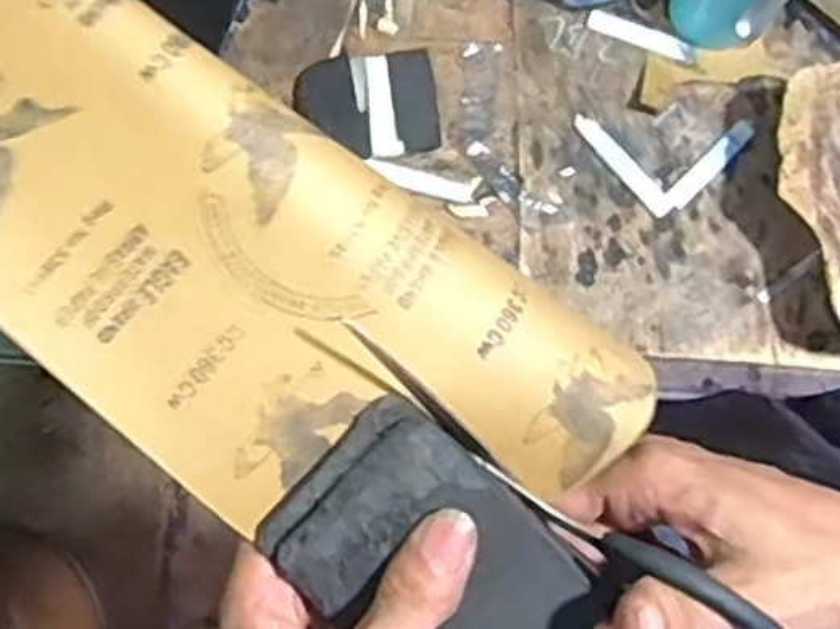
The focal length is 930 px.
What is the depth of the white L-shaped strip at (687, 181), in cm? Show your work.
Endpoints: (573, 126), (754, 134)
True size ≈ 13.2 cm
Apparent size = √((754 − 573)² + (134 − 126)²) = 181 px
Distance from the camera = focal length × true size / apparent size = 930 × 13.2 / 181 = 67.8 cm
